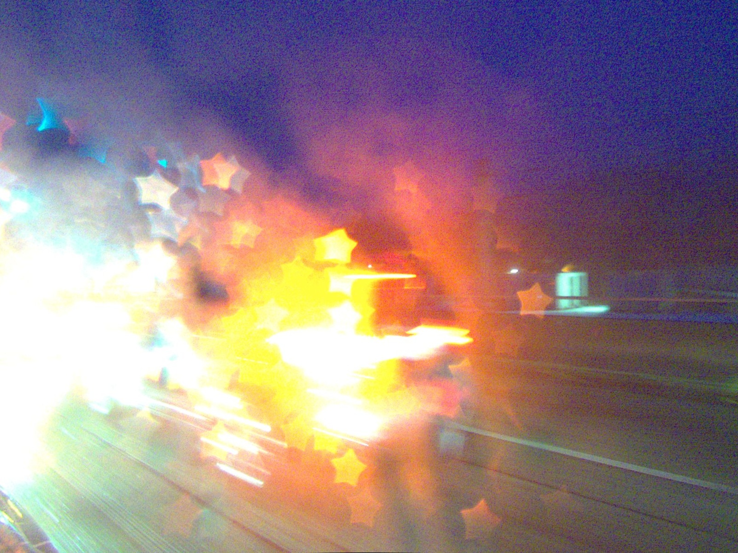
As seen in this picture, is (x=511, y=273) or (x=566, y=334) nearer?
(x=566, y=334)

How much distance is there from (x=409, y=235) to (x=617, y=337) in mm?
55308

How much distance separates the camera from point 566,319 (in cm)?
729

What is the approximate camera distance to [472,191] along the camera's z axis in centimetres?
1519

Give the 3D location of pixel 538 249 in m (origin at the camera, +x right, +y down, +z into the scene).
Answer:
(16.45, -2.58, 44.42)

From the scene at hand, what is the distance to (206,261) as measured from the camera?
4.24m

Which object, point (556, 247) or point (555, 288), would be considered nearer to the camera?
point (555, 288)

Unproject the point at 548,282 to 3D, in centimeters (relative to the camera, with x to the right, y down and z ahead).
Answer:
(1415, 42, 3618)

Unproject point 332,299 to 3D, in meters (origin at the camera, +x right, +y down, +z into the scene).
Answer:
(-0.24, 0.15, 3.07)

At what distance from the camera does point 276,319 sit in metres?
4.66

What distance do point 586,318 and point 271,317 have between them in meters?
5.04

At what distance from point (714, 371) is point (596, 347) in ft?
4.81

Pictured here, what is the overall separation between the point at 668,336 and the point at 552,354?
159 centimetres

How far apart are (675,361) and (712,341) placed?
498 millimetres

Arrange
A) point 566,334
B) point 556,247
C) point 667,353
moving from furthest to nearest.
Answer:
point 556,247
point 566,334
point 667,353

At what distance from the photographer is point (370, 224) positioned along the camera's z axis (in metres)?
66.9

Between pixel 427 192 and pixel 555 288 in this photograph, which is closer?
pixel 427 192

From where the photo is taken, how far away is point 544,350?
750 centimetres

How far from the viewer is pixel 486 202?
15058 millimetres

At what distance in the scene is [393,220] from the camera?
64.2 metres

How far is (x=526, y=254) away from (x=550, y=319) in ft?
129

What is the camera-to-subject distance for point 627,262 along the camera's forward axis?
3242 cm

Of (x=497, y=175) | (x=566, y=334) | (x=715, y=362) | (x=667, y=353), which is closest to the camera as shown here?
(x=715, y=362)
